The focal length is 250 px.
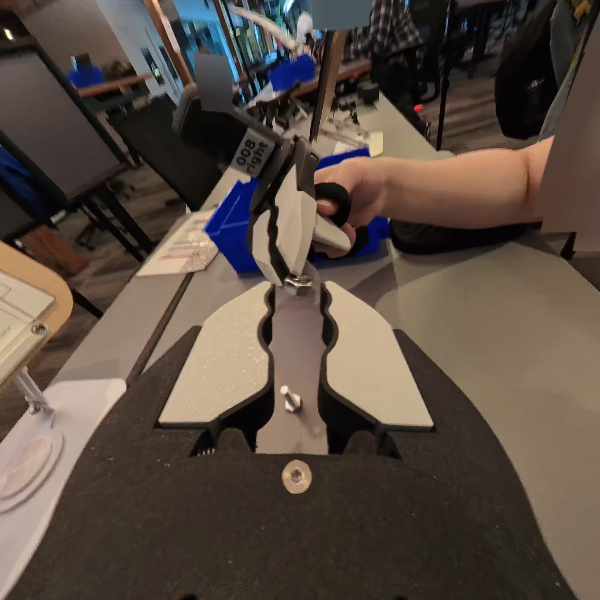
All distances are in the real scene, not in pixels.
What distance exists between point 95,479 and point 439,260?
41.3cm

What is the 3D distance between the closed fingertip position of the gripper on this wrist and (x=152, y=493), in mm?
110

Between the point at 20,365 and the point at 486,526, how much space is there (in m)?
0.365

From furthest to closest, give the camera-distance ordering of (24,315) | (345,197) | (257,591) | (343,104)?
1. (343,104)
2. (24,315)
3. (345,197)
4. (257,591)

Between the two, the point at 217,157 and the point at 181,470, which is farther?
the point at 217,157

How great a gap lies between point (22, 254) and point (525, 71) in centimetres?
174.3

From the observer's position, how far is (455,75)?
363.3cm

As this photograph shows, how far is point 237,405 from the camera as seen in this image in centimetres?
6.6

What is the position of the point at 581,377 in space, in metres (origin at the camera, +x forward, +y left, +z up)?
(0.226, -0.253, -0.069)

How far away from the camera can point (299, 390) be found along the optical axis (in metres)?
0.288

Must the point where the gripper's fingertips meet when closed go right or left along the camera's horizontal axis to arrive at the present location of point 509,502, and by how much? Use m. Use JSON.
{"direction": "right", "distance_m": 0.043}

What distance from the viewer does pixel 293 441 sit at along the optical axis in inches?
9.96

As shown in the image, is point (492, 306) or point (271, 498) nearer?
point (271, 498)

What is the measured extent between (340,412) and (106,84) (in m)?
2.725

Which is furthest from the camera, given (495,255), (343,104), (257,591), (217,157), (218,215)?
(343,104)

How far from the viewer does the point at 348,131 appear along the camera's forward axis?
99.2cm

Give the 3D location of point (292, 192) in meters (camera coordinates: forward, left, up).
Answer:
(0.169, 0.005, 0.072)

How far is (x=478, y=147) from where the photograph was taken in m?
2.046

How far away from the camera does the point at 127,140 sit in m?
0.924

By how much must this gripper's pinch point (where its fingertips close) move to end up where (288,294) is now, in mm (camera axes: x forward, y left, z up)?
(260, 17, 0)

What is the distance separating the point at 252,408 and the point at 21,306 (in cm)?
34.3

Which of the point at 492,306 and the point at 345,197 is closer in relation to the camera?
the point at 345,197

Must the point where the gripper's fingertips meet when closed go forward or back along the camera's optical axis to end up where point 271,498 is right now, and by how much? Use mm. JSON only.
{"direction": "back", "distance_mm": 98}

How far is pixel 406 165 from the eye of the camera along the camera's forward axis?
282 millimetres

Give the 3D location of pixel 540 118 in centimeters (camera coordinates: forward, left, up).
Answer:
(111.6, -106.7, 80.4)

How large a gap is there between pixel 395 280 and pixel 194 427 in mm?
349

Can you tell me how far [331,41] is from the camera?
54.8cm
